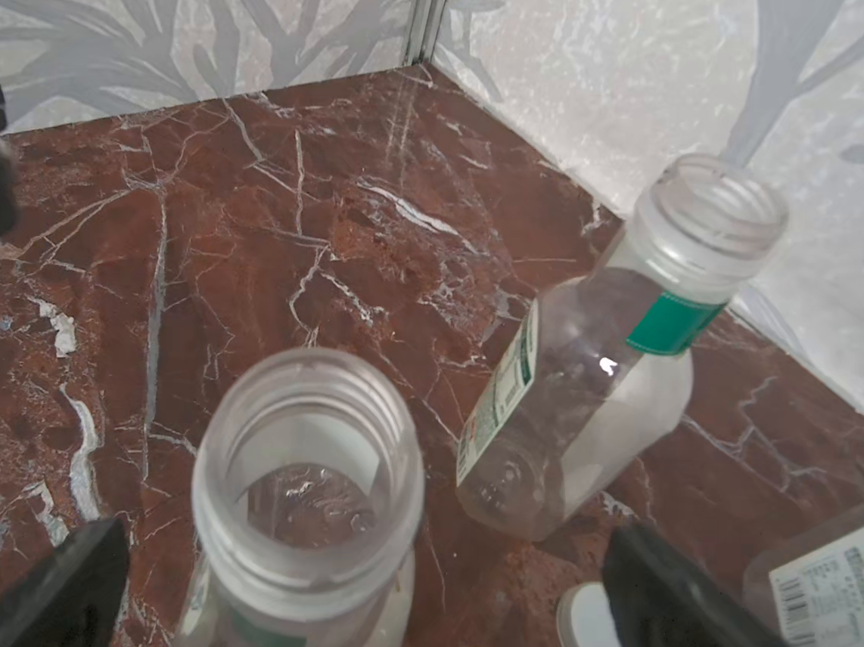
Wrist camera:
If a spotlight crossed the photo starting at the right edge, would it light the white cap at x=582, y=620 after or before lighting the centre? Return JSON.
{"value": "before"}
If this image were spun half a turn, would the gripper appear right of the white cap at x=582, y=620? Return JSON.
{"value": "yes"}
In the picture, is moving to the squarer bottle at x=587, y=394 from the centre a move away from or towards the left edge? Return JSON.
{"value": "away from"}
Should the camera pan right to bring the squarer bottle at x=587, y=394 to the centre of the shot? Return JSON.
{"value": "yes"}
